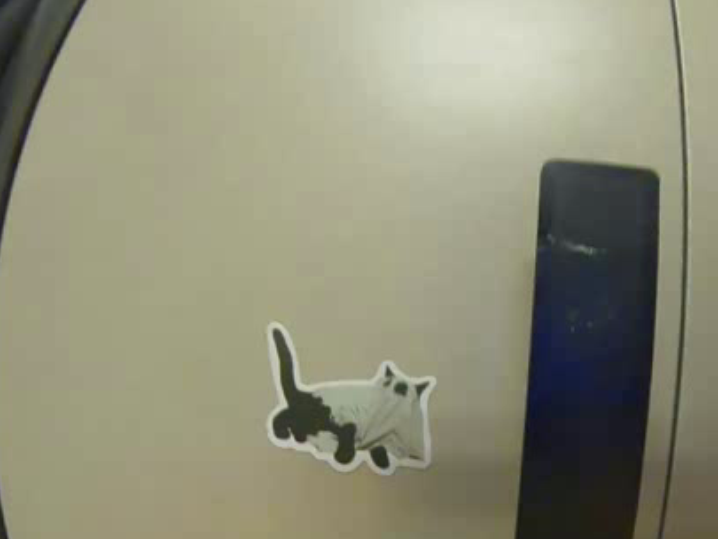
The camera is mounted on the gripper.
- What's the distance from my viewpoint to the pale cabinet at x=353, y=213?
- Somewhere near 179 millimeters.
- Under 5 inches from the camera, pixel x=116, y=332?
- no
